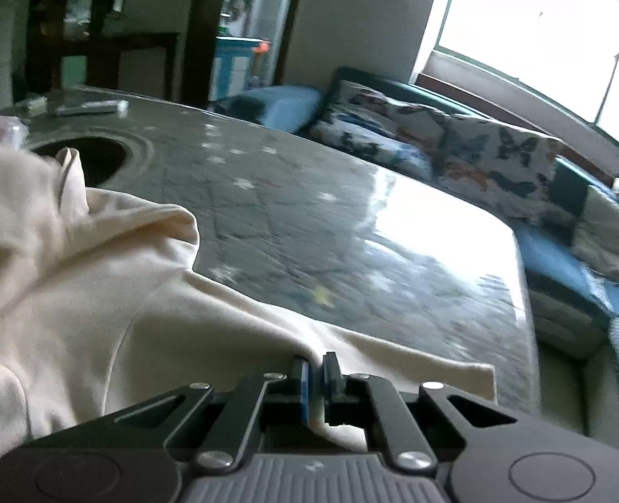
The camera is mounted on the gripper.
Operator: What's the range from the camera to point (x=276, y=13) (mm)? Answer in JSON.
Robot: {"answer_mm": 3479}
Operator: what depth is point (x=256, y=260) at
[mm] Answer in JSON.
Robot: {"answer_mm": 281}
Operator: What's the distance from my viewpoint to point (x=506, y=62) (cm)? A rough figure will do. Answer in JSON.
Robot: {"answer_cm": 190}
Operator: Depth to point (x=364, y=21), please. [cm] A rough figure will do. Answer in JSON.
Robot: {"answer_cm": 161}
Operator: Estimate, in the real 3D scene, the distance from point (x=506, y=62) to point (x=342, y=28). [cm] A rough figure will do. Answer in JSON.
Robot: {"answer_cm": 127}
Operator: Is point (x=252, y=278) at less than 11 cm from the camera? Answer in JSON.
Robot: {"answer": false}
